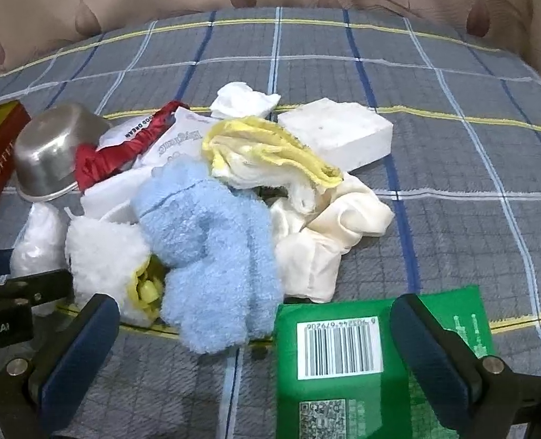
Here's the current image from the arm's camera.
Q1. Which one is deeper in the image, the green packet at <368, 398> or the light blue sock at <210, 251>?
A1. The light blue sock is farther.

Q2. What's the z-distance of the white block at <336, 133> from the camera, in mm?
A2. Its depth is about 227 mm.

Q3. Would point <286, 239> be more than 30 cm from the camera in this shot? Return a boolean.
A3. false

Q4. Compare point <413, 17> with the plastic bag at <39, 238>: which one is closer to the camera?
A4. The plastic bag at <39, 238> is the nearer one.

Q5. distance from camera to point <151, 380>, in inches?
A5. The depth is 6.4 in.

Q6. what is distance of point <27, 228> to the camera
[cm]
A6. 18.4 cm, roughly.

